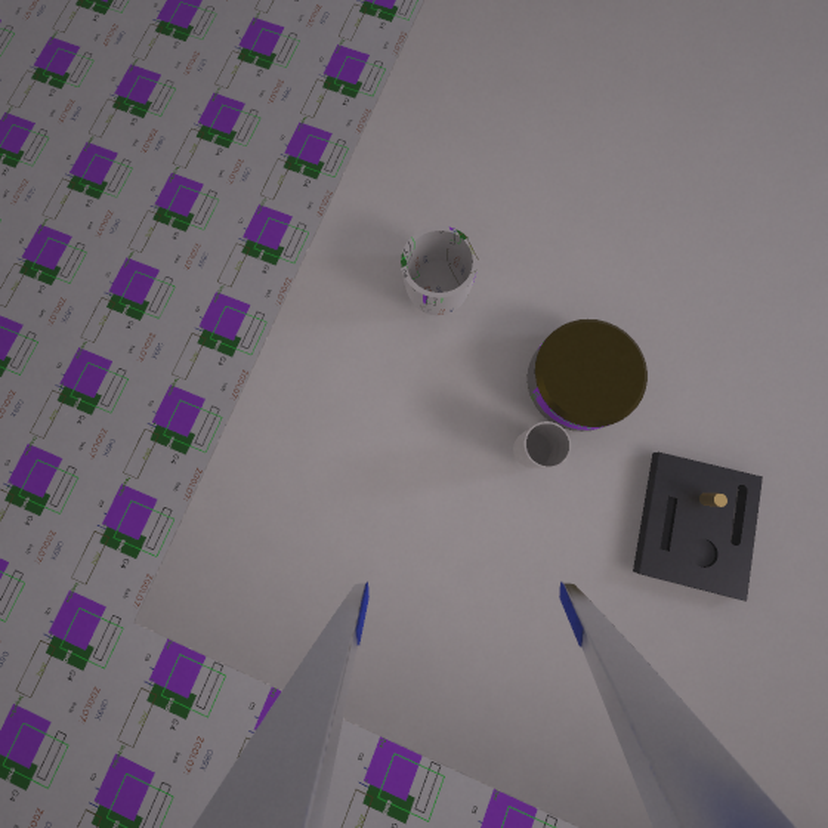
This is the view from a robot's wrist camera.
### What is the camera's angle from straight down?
Approximately 9 deg

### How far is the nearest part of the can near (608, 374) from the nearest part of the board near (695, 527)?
Approximately 4 cm

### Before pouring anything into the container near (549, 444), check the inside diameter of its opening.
Approximately 3 cm

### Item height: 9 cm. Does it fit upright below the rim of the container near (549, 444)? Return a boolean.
False

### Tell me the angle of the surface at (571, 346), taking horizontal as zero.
Approximately 0 deg

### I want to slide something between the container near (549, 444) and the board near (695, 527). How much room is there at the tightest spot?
Approximately 8 cm

